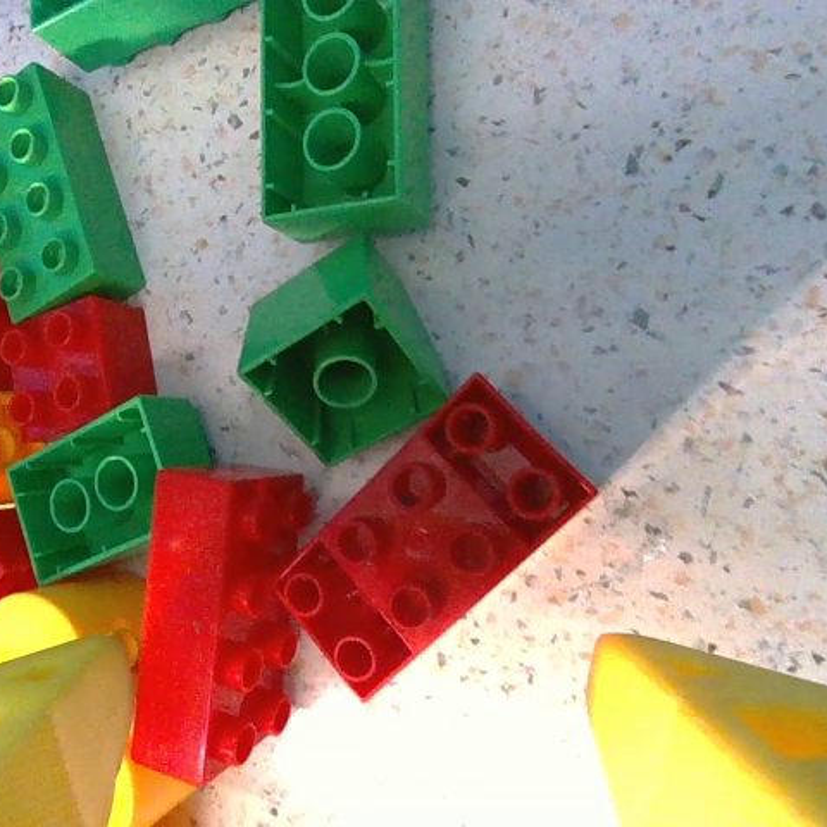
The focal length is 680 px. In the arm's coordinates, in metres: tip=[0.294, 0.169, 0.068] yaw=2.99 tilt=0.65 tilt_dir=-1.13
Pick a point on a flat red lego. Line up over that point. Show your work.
Flat red lego: at (440, 534)
Going straight down, the gripper lands at: (437, 614)
Error right in the picture: about 0.001 m
Error up in the picture: about 0.015 m
Picture right, in the arm's axes = (cos(yaw), sin(yaw)) = (cos(2.99), sin(2.99)) = (-0.989, 0.151)
Picture up, in the arm's axes = (-sin(yaw), cos(yaw)) = (-0.151, -0.989)
Move = error right * picture right + error up * picture up = 0.001 * (-0.989, 0.151) + 0.015 * (-0.151, -0.989) = (-0.003, -0.015) m
New position = tip + move = (0.294, 0.169) + (-0.003, -0.015) = (0.291, 0.154) m
Distance to move = sqrt((-0.003)^2 + (-0.015)^2) = 0.015 m
Lined up already (within 0.02 m)? 0.015 < 0.02, so yes
